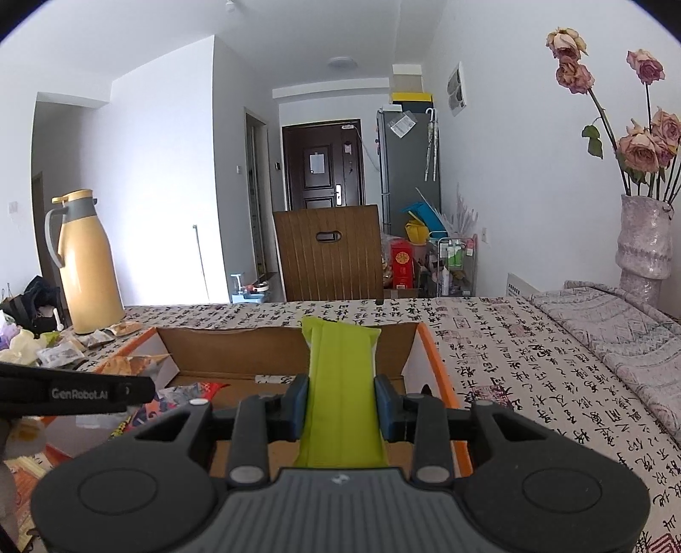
How far does the camera sit from pixel (x=538, y=193)?
A) 1.008m B) 1.716m

A

distance from camera to the lime-green snack packet at (x=343, y=383)?
A) 0.067m B) 0.036m C) 0.123m D) 0.020m

C

If you measured from the camera, would pixel (x=476, y=354) or pixel (x=341, y=295) be closer?
A) pixel (x=341, y=295) B) pixel (x=476, y=354)

B

In this image, which is closer: pixel (x=568, y=283) or pixel (x=214, y=391)?
A) pixel (x=214, y=391) B) pixel (x=568, y=283)

A

